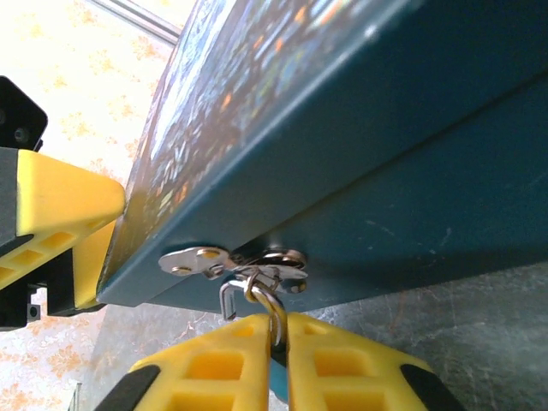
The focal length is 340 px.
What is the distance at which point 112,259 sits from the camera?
120 mm

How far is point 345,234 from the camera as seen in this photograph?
74mm

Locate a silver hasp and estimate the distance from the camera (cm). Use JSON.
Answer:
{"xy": [197, 259], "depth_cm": 8.2}

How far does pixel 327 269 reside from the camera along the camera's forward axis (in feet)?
0.306

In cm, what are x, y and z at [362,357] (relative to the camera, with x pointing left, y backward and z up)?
(-1.8, -7.0, -3.3)

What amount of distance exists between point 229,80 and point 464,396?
90mm

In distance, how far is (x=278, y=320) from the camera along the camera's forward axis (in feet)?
0.282

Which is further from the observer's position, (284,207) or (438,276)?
(438,276)

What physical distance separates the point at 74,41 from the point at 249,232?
2.507ft

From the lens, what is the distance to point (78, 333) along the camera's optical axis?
632mm

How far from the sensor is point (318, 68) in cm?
4.1

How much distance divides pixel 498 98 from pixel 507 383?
0.066m

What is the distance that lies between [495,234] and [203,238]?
0.203 ft

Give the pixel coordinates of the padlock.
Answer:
(276, 382)

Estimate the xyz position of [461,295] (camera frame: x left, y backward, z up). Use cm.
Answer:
(-4.8, -8.7, -2.4)

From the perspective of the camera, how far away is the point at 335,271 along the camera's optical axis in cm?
9.5

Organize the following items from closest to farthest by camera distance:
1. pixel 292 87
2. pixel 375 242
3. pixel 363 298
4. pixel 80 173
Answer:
pixel 292 87, pixel 375 242, pixel 363 298, pixel 80 173

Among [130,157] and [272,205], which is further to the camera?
[130,157]

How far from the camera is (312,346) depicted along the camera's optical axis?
0.072 meters
